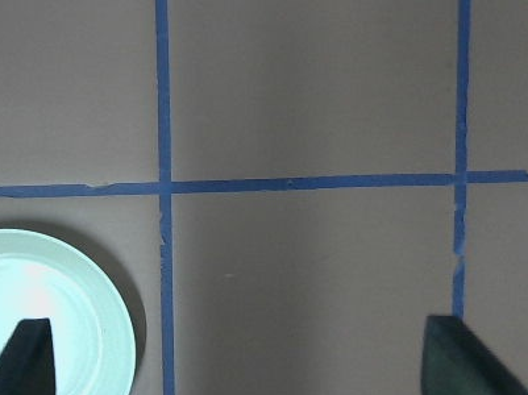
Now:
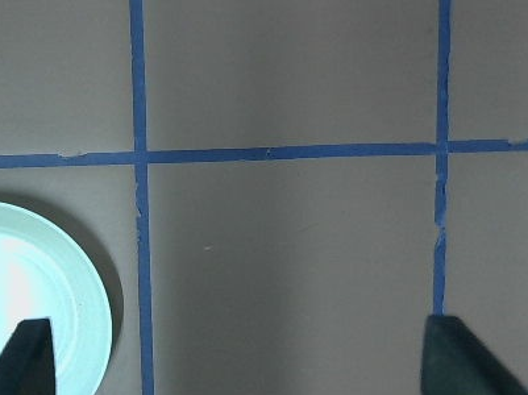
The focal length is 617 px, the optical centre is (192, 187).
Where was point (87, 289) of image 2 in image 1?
[112, 315]
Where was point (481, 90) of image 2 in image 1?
[498, 122]
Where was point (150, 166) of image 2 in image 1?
[175, 196]
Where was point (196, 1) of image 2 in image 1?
[220, 38]
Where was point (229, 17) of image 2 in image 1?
[251, 53]
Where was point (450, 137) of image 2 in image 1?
[469, 168]
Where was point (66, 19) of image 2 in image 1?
[94, 54]
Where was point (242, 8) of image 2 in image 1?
[264, 44]
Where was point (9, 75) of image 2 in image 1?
[40, 109]
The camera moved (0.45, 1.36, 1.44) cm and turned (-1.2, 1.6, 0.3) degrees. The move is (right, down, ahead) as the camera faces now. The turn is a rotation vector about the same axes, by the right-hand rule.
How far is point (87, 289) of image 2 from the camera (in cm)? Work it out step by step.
In image 1: (112, 315)
Lens distortion: small
Corrected for the turn = (112, 315) rotated by (1.2, -1.6, -0.3) degrees = (95, 303)
Disparity in y = 303 − 289 = 14 px
Pixels from centre = 303 − 187 = 116 px
Depth = (focal length × move down − pixels from centre × move ahead) / disparity = (617 × 1.36 − 116 × 1.44) / 14 = (839.12 − 167.04) / 14 = 672.08 / 14 = 48.0 cm
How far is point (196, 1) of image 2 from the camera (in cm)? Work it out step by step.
In image 1: (220, 38)
Lens distortion: small
Corrected for the turn = (220, 38) rotated by (1.2, -1.6, -0.3) degrees = (202, 24)
Disparity in y = 24 − 1 = 23 px
Pixels from centre = 24 − 187 = -163 px
Depth = (focal length × move down − pixels from centre × move ahead) / disparity = (617 × 1.36 − (-163) × 1.44) / 23 = (839.12 − (-234.72)) / 23 = 1073.84 / 23 = 46.7 cm
